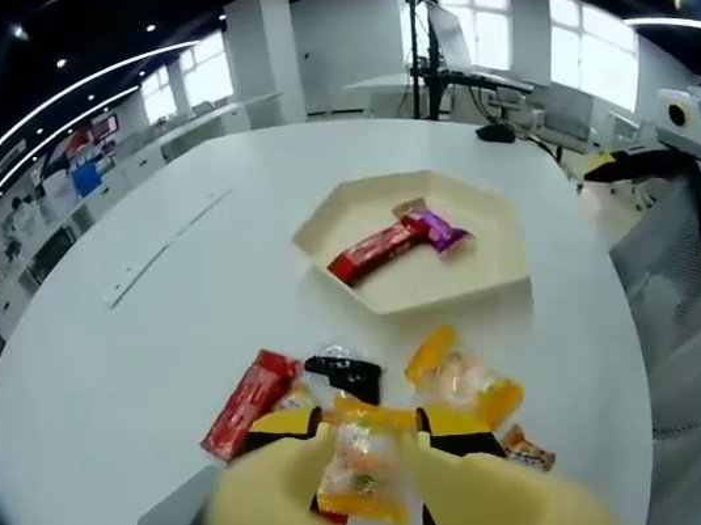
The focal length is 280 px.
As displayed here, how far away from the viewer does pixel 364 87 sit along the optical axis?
1.823 metres

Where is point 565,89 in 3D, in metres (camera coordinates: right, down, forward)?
(1.886, -1.661, 1.563)

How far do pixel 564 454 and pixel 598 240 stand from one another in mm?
264

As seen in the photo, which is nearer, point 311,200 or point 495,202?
point 495,202

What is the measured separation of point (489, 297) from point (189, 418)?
0.250m

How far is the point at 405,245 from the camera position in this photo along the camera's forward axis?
0.793ft

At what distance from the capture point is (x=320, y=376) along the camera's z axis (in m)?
0.165

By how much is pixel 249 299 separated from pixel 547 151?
2.064 ft

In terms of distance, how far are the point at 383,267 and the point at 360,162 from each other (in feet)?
0.876

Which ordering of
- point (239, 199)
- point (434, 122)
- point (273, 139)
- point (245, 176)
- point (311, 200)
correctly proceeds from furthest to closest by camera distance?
point (273, 139), point (434, 122), point (245, 176), point (239, 199), point (311, 200)

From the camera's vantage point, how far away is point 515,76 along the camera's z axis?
9.321 ft

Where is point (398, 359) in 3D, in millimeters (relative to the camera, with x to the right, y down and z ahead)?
(32, 64, 173)

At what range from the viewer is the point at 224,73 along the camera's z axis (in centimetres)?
357.8

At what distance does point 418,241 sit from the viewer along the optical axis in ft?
0.812

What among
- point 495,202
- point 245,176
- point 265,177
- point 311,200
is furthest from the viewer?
point 245,176

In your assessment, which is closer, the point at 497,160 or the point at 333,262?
the point at 333,262

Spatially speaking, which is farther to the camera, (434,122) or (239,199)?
(434,122)

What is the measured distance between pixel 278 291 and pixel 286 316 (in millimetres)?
31

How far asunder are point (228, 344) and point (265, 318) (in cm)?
3.8

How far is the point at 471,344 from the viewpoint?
172 millimetres

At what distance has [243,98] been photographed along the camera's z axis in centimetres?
348.6

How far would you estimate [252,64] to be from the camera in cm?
307.0

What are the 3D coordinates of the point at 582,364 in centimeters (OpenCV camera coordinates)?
(16.9, 7.1, 13.8)
